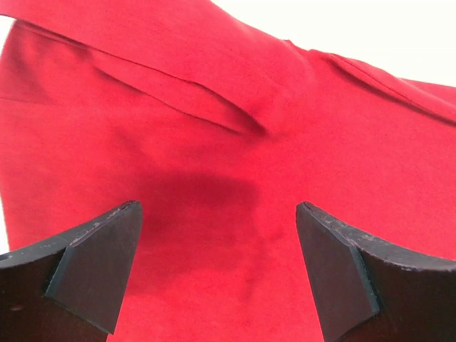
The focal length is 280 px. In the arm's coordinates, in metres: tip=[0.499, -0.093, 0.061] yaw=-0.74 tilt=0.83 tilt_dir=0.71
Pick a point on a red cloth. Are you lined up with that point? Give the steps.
Red cloth: pixel (167, 105)
Spot straight below the gripper: (214, 196)
Error right in the image: about -0.029 m
Error up in the image: about 0.057 m
Image right, in the arm's axes = (cos(yaw), sin(yaw)) = (cos(-0.74), sin(-0.74)) = (0.738, -0.674)
Image up, in the arm's axes = (-sin(yaw), cos(yaw)) = (0.674, 0.738)
Move = error right * image right + error up * image up = -0.029 * (0.738, -0.674) + 0.057 * (0.674, 0.738) = (0.017, 0.062) m
New position = tip + move = (0.499, -0.093) + (0.017, 0.062) = (0.516, -0.031) m
Length of the move = sqrt(0.017^2 + 0.062^2) = 0.064 m
Lined up (within 0.02 m)? 0.064 >= 0.02, so no
